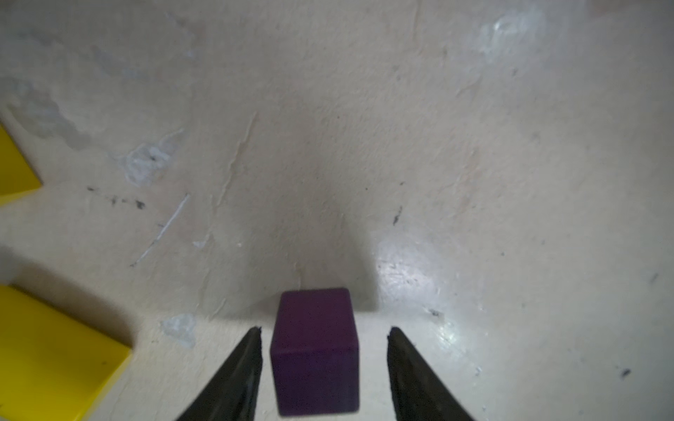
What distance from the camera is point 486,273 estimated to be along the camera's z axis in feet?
0.345

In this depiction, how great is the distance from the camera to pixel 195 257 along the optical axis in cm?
9.9

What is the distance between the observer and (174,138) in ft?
0.281

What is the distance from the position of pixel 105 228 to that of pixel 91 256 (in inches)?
0.58

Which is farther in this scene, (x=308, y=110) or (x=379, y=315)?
(x=379, y=315)

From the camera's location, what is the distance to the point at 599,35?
0.081 metres

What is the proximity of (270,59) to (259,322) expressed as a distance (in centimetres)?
10.1

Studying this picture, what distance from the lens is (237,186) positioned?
91mm

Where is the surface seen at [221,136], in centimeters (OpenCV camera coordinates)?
(-3.8, -2.3, 8.6)

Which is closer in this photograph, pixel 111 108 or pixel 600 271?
pixel 111 108

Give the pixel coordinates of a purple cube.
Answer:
(315, 350)

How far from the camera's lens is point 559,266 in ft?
0.344

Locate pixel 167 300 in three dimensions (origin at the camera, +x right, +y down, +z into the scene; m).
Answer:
(-0.069, 0.040, 0.104)

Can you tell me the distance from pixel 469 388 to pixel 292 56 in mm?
168

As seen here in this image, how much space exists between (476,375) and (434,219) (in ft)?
0.283

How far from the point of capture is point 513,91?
85 millimetres

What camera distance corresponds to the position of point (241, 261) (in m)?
0.100
